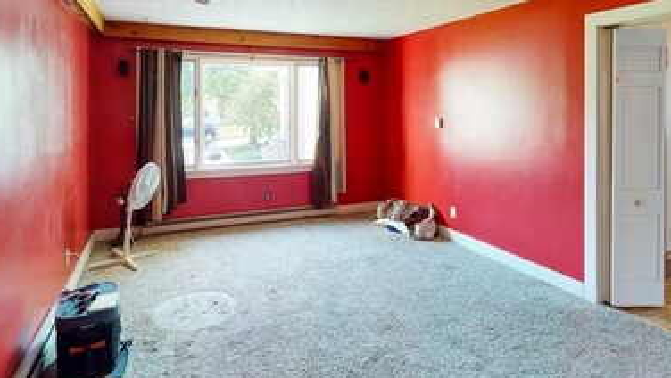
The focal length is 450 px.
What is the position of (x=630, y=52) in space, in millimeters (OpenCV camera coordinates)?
(2122, -995, 3252)

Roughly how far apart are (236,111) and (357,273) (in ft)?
8.97

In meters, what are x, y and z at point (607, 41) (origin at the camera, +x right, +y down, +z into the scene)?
(1.99, -1.09, 3.29)

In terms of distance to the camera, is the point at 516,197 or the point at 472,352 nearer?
the point at 472,352

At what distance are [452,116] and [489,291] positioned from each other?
2059 millimetres

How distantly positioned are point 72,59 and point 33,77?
1.39 m

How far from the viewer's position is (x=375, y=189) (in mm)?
6457

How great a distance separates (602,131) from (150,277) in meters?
3.76

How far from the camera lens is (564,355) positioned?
274cm

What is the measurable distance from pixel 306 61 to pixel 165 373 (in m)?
4.28

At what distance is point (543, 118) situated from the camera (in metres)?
3.83

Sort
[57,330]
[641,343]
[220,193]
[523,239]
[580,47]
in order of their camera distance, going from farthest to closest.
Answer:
1. [220,193]
2. [523,239]
3. [580,47]
4. [641,343]
5. [57,330]

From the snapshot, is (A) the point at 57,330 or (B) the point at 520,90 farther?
(B) the point at 520,90

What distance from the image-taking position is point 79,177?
4.11m

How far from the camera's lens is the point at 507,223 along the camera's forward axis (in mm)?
4339

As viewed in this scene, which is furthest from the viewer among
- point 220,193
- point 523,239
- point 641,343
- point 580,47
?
point 220,193

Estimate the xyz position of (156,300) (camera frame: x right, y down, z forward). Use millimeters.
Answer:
(-1357, 826, 3429)

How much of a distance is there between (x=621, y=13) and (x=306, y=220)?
4031 millimetres

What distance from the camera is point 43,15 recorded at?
2.67m

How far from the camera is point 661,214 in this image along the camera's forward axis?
3.41 m

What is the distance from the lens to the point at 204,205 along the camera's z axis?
5502 millimetres

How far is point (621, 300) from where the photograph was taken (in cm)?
342

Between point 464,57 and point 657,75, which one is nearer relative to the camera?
point 657,75
